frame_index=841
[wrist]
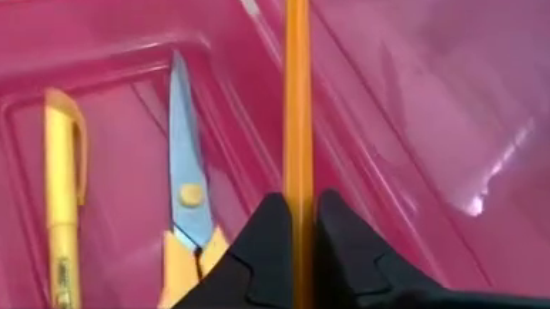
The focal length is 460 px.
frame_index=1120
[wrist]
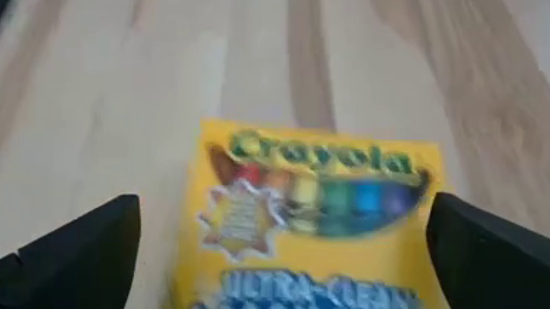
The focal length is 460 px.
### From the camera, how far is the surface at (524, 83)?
18.6 cm

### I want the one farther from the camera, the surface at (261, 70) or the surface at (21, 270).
The surface at (261, 70)

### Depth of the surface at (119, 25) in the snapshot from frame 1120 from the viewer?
19.7 cm

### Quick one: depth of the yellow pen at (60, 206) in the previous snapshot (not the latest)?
17.6 cm

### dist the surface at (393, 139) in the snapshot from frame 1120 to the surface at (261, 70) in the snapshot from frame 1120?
5.8 cm

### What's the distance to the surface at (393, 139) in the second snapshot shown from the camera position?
16.9 cm

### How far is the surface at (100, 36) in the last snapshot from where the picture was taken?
19.3 cm

